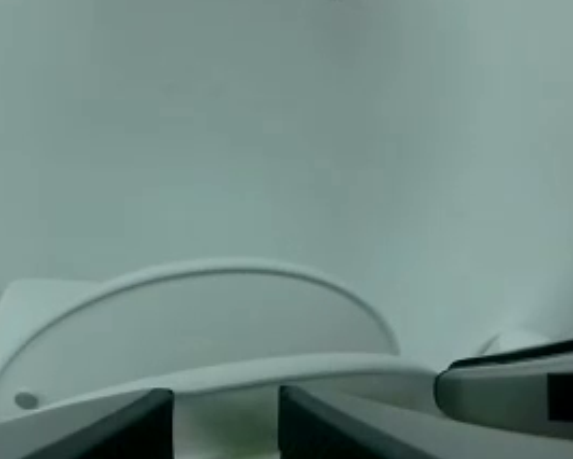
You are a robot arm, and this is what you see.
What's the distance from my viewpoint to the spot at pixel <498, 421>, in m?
0.116 metres
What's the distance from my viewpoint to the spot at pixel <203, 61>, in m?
0.324 metres
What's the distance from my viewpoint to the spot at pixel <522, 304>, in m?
0.862 metres
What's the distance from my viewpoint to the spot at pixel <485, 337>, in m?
0.849 metres
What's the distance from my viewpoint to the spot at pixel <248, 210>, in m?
0.421 metres
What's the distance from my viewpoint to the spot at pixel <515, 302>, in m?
0.838 metres
